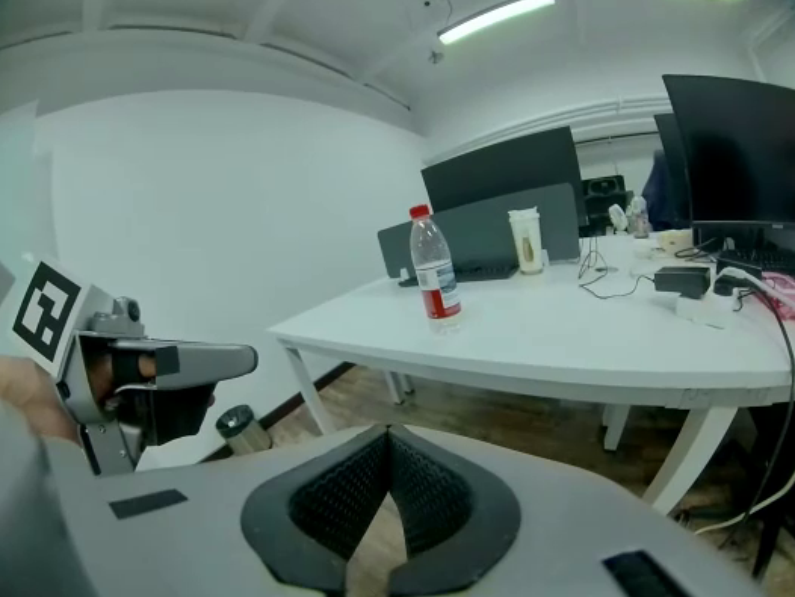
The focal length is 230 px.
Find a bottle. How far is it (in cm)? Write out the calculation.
Position in the image: (426, 244)
Edges: (417, 205), (450, 325)
Span in the image = √((450 - 417)² + (325 - 205)²) = 124 px
True span ≈ 20.9 cm
Depth = focal length · true span / span in the image = 230 · 20.9 / 124 = 38.8 cm
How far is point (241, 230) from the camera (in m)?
1.293
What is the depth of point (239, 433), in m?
1.048
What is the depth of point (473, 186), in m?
0.840
